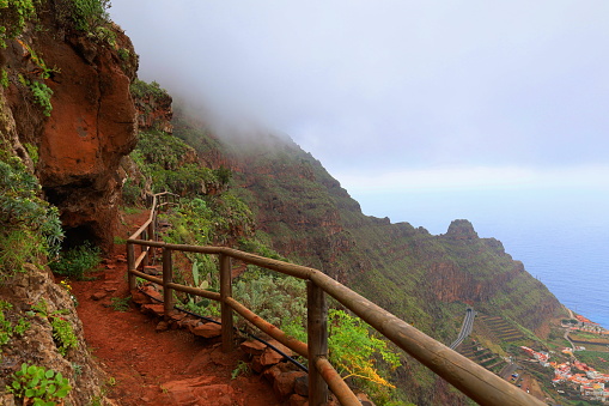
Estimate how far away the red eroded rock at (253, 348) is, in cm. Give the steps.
Edge pixels: (240, 343), (264, 351)
True size ≈ 29.9 cm
Size in pixels = √((264 − 240)² + (351 − 343)²) = 25 px
Focal length ≈ 310 px
Depth = focal length × true size / size in pixels = 310 × 29.9 / 25 = 370.8 cm
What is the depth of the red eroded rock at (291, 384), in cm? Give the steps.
Edge pixels: (273, 384), (308, 384)
True size ≈ 34.0 cm
Size in pixels = 308 − 273 = 35 px
Depth = focal length × true size / size in pixels = 310 × 34.0 / 35 = 301.1 cm
